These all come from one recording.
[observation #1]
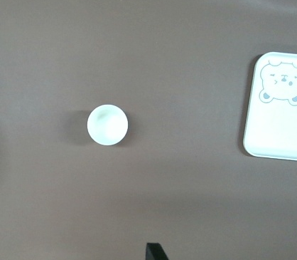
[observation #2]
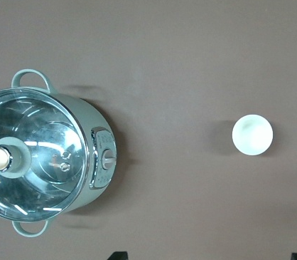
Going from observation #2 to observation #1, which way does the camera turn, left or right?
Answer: right
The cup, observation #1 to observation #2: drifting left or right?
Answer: right
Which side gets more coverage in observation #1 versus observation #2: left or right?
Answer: right
